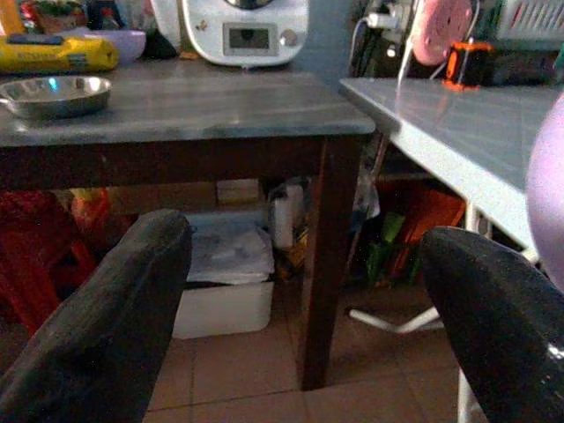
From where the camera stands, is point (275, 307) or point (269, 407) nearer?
point (269, 407)

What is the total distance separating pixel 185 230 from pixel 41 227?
0.810 meters

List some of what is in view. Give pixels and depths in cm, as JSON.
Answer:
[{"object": "white appliance", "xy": [245, 29], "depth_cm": 79.6}]

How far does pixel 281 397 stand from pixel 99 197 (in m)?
0.748

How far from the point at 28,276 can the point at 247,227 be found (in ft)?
1.715

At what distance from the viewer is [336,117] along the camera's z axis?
52.8 cm

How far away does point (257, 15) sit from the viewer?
0.803 metres

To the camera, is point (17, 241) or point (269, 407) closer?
point (17, 241)

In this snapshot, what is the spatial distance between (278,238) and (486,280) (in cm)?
96.5

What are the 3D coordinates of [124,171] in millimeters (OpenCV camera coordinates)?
(-233, -59, 511)

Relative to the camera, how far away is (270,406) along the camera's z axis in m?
0.868

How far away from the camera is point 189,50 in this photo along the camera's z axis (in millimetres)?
980

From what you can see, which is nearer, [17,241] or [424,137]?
[424,137]

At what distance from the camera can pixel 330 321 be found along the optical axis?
76.9 centimetres

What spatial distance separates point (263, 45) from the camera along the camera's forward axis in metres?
0.797

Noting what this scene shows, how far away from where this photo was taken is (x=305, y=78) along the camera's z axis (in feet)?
2.477

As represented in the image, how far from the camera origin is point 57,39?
724 mm

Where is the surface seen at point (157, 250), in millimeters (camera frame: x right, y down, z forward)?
(-28, 8, 77)
